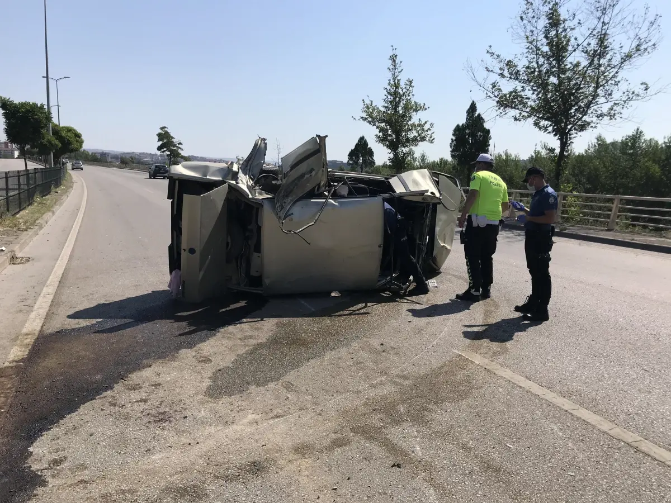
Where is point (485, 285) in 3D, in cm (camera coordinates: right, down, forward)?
(197, 45, 674)

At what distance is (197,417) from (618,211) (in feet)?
49.9

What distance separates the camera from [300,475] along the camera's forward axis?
289 cm

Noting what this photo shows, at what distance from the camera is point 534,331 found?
5438 millimetres

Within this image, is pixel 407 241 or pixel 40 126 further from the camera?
pixel 40 126

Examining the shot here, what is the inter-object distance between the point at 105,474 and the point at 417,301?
4.40 meters

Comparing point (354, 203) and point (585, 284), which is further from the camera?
point (585, 284)

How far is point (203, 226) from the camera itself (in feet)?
18.7

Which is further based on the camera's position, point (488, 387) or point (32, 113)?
point (32, 113)

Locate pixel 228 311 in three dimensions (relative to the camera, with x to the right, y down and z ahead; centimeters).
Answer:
(-124, 69, 598)

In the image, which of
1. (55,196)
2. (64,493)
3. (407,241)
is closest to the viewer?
(64,493)

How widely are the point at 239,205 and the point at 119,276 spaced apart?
2.89 meters

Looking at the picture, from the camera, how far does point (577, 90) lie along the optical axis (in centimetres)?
1703

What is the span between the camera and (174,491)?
273 cm

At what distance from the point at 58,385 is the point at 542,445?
3540 millimetres

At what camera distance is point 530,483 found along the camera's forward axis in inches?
112

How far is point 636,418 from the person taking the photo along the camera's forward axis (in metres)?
3.58

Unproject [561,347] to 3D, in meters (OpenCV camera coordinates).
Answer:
(2.18, 0.93, 4.95)

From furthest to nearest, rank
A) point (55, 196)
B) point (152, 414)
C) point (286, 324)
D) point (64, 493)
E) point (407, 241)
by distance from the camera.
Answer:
1. point (55, 196)
2. point (407, 241)
3. point (286, 324)
4. point (152, 414)
5. point (64, 493)

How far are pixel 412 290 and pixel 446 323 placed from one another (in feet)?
4.37

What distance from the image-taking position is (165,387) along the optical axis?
4012mm

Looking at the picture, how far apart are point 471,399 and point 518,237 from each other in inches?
423

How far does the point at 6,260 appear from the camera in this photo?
29.0 feet
